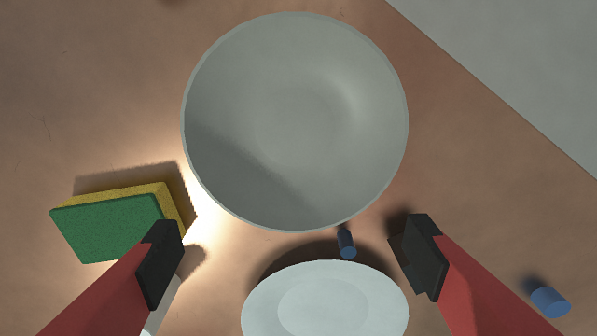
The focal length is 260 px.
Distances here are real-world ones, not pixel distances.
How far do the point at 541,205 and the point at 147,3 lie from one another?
1.425 feet

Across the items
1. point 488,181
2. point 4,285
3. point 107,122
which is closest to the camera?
point 107,122

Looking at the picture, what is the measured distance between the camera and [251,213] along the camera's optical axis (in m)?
0.247

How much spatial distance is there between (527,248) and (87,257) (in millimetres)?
500

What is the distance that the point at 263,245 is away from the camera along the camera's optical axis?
0.306 meters

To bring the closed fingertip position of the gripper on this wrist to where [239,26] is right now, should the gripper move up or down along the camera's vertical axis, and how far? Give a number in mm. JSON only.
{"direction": "up", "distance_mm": 125}

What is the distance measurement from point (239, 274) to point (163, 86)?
0.758ft

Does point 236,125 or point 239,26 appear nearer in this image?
point 239,26

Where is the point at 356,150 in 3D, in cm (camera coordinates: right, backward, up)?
(5.6, -24.7, 1.7)

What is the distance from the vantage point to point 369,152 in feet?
0.787

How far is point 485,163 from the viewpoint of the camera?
26.6cm

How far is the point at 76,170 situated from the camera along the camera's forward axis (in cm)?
26.4

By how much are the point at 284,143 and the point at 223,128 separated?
0.057 metres

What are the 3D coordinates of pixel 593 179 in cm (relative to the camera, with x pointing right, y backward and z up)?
(31.4, -27.5, -1.1)

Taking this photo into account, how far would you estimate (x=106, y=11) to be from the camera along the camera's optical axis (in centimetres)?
20.8

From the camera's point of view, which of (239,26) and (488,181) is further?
(488,181)

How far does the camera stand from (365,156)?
0.799ft

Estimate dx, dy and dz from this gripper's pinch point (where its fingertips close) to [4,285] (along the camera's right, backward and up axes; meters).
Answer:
(-0.369, -0.216, -0.119)

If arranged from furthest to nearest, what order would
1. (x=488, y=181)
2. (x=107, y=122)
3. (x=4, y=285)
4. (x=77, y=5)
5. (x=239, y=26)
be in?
1. (x=4, y=285)
2. (x=488, y=181)
3. (x=107, y=122)
4. (x=77, y=5)
5. (x=239, y=26)

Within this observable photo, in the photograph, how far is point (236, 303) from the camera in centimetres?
34.4

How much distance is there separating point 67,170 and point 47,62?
104 millimetres

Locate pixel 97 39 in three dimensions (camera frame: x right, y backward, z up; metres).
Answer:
(-0.168, -0.216, 0.108)

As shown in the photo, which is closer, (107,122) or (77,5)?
(77,5)

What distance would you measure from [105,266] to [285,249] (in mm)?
221

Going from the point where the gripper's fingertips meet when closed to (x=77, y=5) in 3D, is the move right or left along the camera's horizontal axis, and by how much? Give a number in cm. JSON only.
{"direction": "left", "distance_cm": 17.4}

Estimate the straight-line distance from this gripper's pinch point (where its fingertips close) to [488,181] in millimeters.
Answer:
261

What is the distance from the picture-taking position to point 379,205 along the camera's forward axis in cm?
28.5
